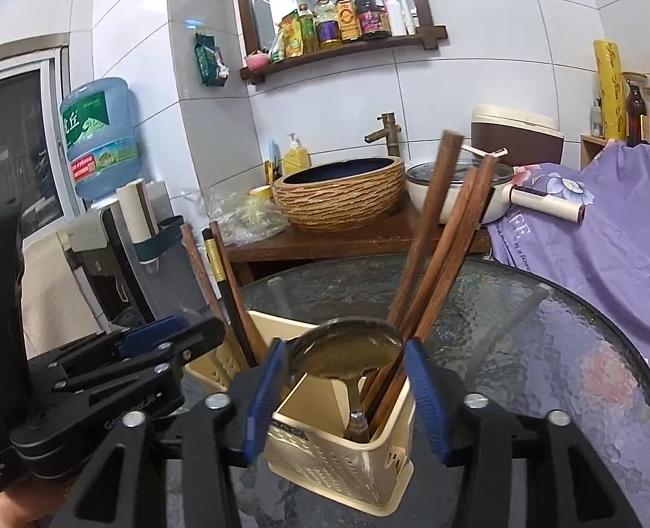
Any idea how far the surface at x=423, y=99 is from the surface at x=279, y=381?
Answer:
About 1.063 meters.
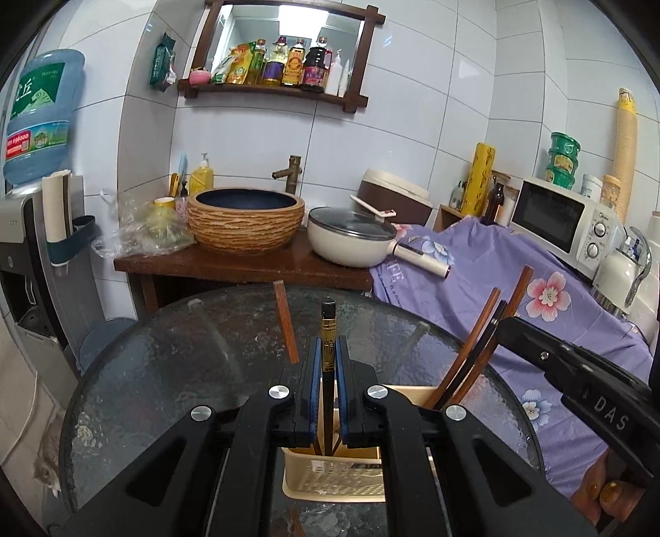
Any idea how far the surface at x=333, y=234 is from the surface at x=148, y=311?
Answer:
About 0.646 meters.
